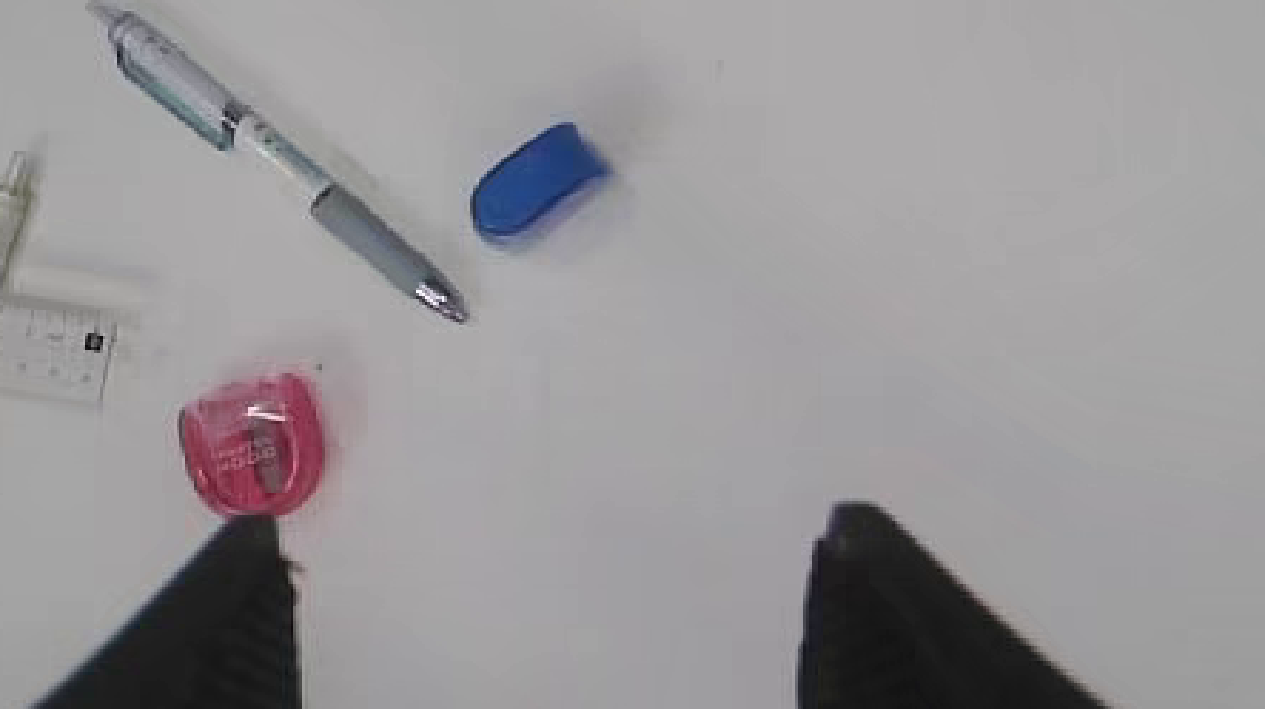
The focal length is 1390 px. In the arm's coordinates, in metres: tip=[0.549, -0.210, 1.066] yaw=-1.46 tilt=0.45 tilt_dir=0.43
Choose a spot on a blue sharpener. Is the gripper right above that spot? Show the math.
Blue sharpener: at (528, 183)
Going straight down, the gripper lands at: (671, 342)
Offset right in the picture ≈ -0.037 m
Offset up in the picture ≈ 0.044 m
Picture right, in the arm's axes = (cos(yaw), sin(yaw)) = (cos(-1.46), sin(-1.46)) = (0.111, -0.994)
Picture up, in the arm's axes = (-sin(yaw), cos(yaw)) = (0.994, 0.111)
Move = offset right × picture right + offset up × picture up = -0.037 × (0.111, -0.994) + 0.044 × (0.994, 0.111) = (0.040, 0.042) m
New position = tip + move = (0.549, -0.210) + (0.040, 0.042) = (0.589, -0.168) m
Distance to move = √(0.040² + 0.042²) = 0.058 m
Lined up (within 0.02 m)? 0.058 ≥ 0.02, so no
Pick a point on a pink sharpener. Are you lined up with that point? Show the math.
Pink sharpener: at (249, 431)
Going straight down, the gripper lands at: (671, 342)
Offset right in the picture ≈ -0.121 m
Offset up in the picture ≈ -0.025 m
Picture right, in the arm's axes = (cos(yaw), sin(yaw)) = (cos(-1.46), sin(-1.46)) = (0.111, -0.994)
Picture up, in the arm's axes = (-sin(yaw), cos(yaw)) = (0.994, 0.111)
Move = offset right × picture right + offset up × picture up = -0.121 × (0.111, -0.994) + (-0.025) × (0.994, 0.111) = (-0.038, 0.117) m
New position = tip + move = (0.549, -0.210) + (-0.038, 0.117) = (0.511, -0.093) m
Distance to move = √((-0.038)² + 0.117²) = 0.123 m
Lined up (within 0.02 m)? 0.123 ≥ 0.02, so no
